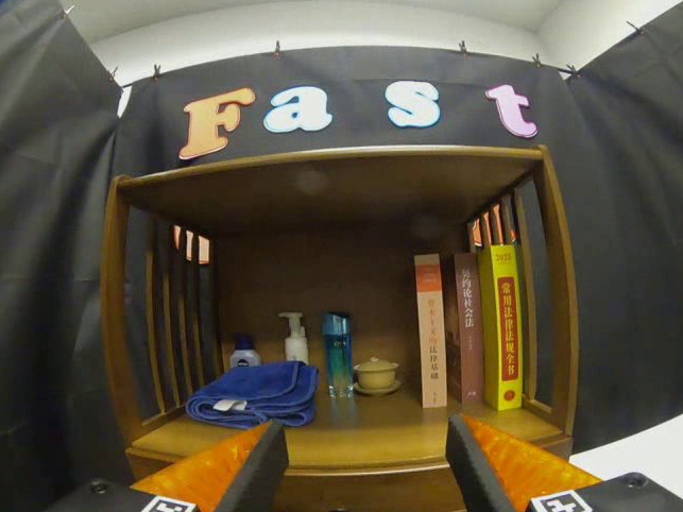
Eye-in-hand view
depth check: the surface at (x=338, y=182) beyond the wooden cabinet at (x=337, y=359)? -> No.
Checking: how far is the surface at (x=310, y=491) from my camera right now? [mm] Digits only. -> 294
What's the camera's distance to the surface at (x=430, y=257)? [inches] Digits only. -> 21.6
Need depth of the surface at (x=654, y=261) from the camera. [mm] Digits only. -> 991
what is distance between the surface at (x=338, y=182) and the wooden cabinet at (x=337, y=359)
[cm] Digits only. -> 37.7
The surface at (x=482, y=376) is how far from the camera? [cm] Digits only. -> 50.1
